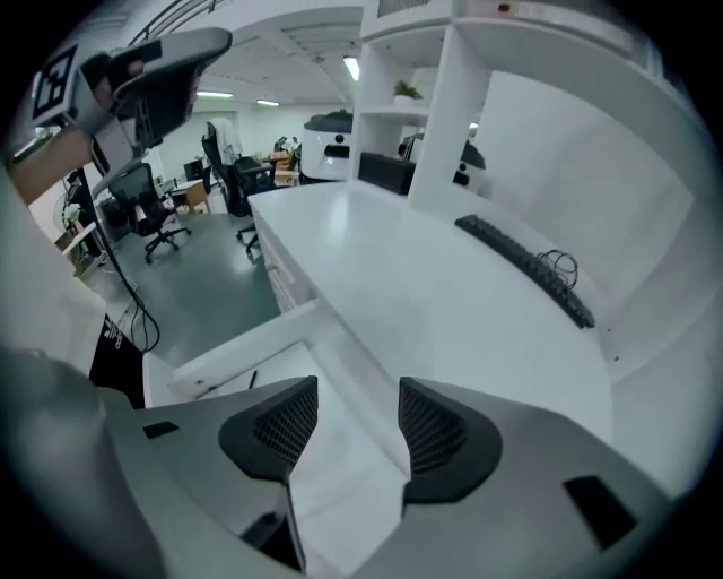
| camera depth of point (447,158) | 15 inches. |
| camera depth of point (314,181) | 39 inches. |
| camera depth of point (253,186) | 41 inches. |
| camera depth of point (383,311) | 8 inches. |
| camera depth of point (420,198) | 17 inches. |
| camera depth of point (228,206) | 43 inches. |
